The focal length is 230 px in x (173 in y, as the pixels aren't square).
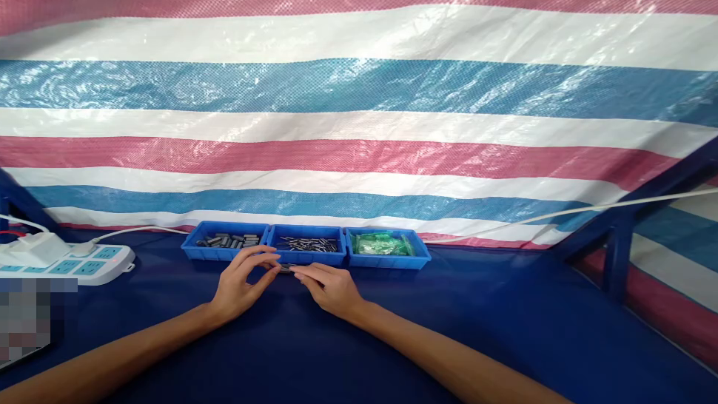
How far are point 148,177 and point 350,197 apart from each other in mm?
362

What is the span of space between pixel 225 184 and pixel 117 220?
0.967 ft

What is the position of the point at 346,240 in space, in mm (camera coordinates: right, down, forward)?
(-26, 98, 449)

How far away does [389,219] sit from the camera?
0.505 metres

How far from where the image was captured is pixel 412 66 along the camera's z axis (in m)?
0.300

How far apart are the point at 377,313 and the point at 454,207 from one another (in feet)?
0.956

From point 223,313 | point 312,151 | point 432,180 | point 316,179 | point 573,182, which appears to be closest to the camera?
point 223,313

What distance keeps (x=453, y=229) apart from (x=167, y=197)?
59.3 centimetres

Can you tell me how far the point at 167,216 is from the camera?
1.347ft

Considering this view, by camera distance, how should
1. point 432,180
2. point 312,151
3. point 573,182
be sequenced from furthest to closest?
point 573,182, point 432,180, point 312,151

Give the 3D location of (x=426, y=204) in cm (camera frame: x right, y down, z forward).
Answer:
(12.5, 0.7, 48.7)

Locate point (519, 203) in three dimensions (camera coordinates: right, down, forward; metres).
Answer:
(0.303, 0.003, 0.536)

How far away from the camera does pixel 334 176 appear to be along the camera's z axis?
40.7cm

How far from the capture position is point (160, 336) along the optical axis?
9.04 inches

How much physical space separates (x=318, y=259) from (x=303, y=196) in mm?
156

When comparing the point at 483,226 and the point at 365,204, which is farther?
the point at 483,226

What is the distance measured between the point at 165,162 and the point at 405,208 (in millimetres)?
449

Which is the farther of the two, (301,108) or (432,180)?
(432,180)

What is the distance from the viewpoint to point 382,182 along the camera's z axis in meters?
0.434

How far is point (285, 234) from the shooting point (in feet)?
1.564

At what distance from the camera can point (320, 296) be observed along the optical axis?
0.328 m

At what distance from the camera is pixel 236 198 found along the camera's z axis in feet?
1.356

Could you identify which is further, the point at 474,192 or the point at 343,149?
the point at 474,192
